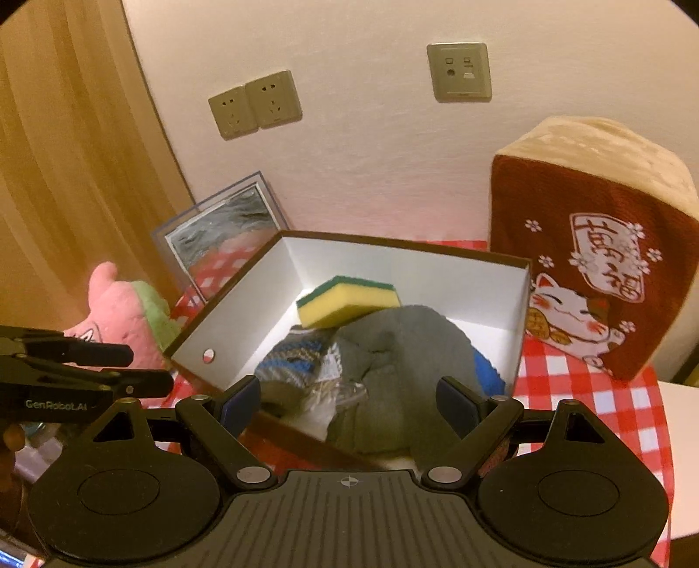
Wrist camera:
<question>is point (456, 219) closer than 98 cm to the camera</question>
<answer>yes</answer>
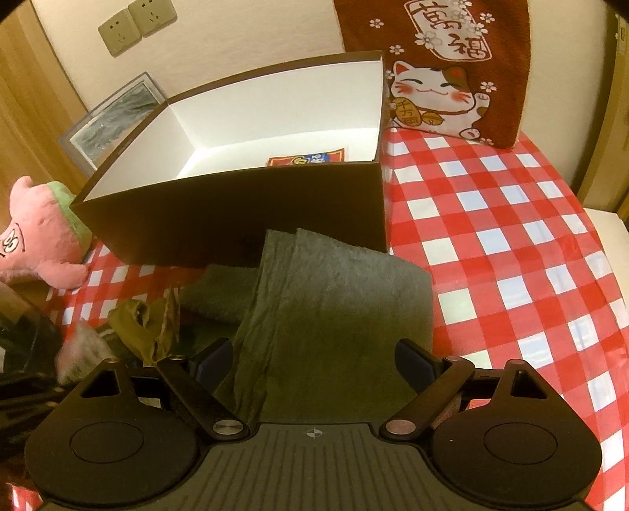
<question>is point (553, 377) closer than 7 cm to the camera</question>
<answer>no</answer>
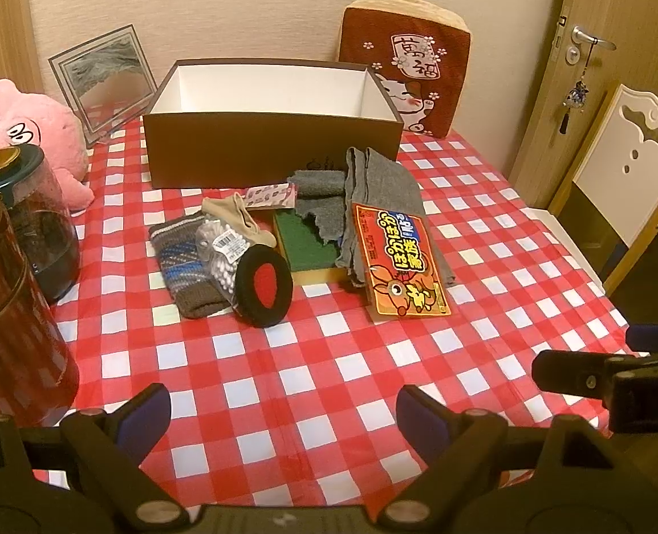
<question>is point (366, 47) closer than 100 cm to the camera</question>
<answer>yes</answer>
